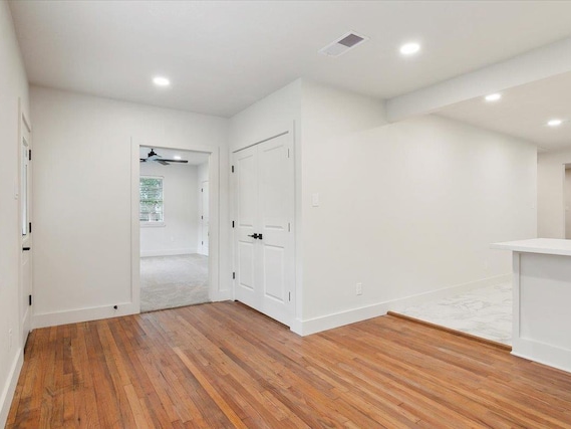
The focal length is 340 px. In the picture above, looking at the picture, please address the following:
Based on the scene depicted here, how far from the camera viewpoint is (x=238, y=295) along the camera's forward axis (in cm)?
469

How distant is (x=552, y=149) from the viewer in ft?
23.0

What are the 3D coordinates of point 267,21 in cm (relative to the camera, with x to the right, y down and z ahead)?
(-13, -137, 244)

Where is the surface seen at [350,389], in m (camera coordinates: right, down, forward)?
(0.45, 1.21, 2.36)

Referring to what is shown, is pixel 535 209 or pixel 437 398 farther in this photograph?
pixel 535 209

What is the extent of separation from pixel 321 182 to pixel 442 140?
2.31m

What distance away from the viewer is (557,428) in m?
1.89

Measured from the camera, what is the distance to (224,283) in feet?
15.7

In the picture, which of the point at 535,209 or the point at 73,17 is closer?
the point at 73,17

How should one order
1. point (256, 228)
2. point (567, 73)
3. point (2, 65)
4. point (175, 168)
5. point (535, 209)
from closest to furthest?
point (2, 65)
point (567, 73)
point (256, 228)
point (535, 209)
point (175, 168)

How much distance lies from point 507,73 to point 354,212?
75.0 inches

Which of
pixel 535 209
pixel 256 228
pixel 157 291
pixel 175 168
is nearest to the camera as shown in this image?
pixel 256 228

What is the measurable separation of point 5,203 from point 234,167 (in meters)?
2.80

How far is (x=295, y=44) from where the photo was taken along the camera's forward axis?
9.07ft

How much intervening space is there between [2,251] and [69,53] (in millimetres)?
1797

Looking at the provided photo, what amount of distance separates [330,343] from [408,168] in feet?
8.05

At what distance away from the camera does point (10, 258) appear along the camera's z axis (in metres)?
2.37

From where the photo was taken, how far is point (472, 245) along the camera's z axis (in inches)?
203

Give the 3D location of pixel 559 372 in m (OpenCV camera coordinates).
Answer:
(2.09, 1.20, 2.56)

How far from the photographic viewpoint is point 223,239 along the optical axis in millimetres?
4798

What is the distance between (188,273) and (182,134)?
320 cm

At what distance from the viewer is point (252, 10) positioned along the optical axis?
2299 mm

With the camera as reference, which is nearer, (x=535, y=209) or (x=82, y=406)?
(x=82, y=406)
